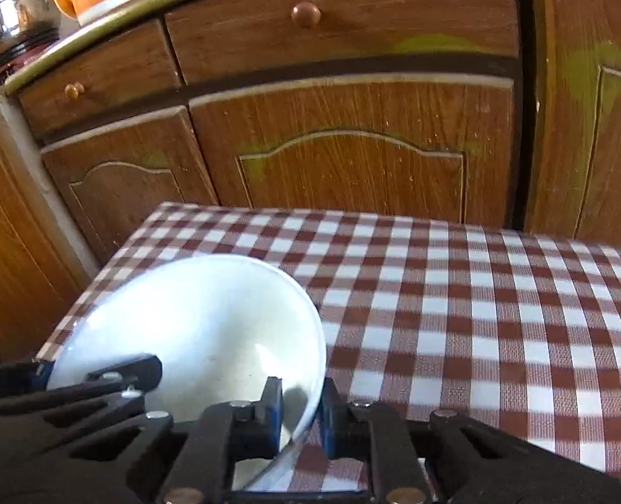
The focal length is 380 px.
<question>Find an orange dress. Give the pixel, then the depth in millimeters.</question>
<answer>not visible</answer>
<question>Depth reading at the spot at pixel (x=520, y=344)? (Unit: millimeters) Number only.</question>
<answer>187</answer>
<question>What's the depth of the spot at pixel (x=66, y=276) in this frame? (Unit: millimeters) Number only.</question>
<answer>708</answer>
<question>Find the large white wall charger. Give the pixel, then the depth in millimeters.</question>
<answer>no large white wall charger in view</answer>
